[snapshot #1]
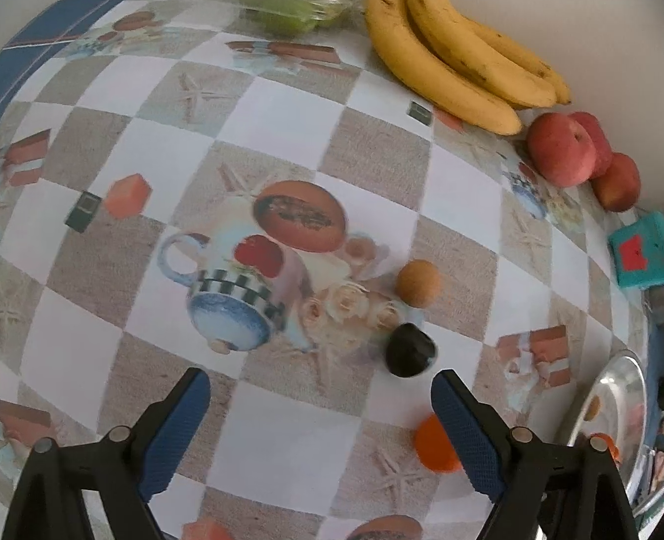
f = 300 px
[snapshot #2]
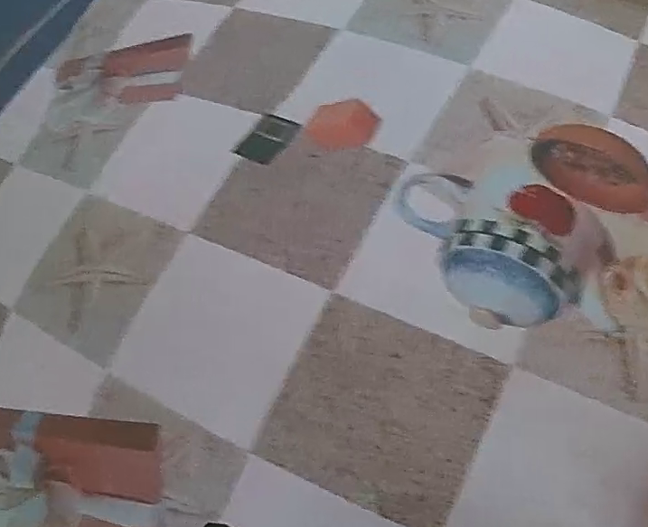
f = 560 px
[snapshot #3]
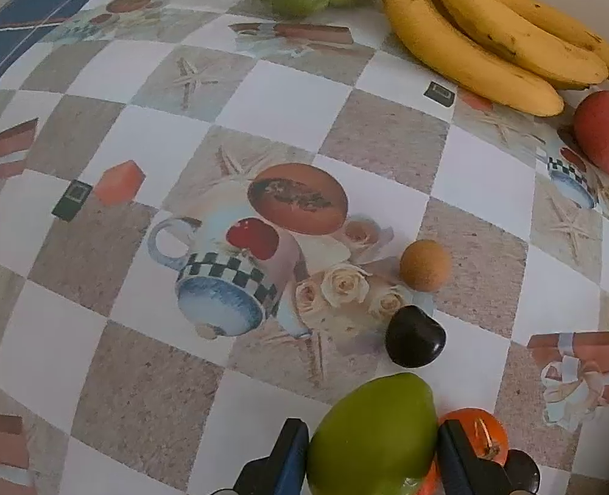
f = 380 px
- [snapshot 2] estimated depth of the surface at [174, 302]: 0.21 m.
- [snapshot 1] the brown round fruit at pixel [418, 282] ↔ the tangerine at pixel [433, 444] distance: 0.08 m.
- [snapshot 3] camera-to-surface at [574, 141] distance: 0.25 m.
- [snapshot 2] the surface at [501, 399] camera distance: 0.17 m.
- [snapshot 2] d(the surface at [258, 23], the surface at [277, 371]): 0.19 m.
